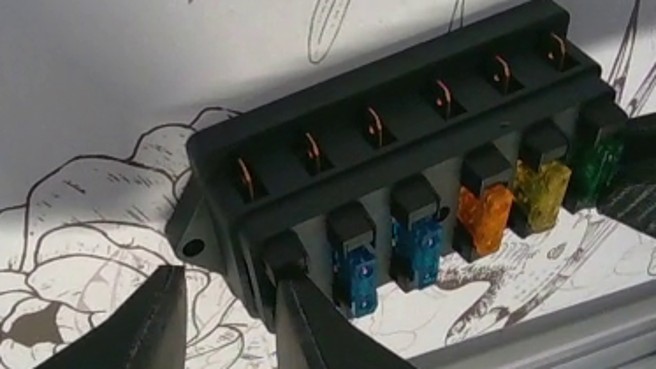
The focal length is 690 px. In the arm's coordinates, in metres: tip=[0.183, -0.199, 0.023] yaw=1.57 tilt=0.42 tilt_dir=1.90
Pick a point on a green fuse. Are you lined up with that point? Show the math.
Green fuse: pixel (597, 164)
Where the gripper would land: (190, 245)
Gap right in the image ≈ 0.088 m
Gap up in the image ≈ 0.015 m
Image right, in the arm's axes = (cos(yaw), sin(yaw)) = (cos(1.57), sin(1.57)) = (0.001, 1.000)
Image up, in the arm's axes = (-sin(yaw), cos(yaw)) = (-1.000, 0.001)
Move = gap right × image right + gap up × image up = 0.088 × (0.001, 1.000) + 0.015 × (-1.000, 0.001) = (-0.015, 0.088) m
Goal = tip + move = (0.183, -0.199) + (-0.015, 0.088) = (0.168, -0.111) m
Length of the move = √((-0.015)² + 0.088²) = 0.089 m
Lined up (within 0.02 m)? 0.089 ≥ 0.02, so no
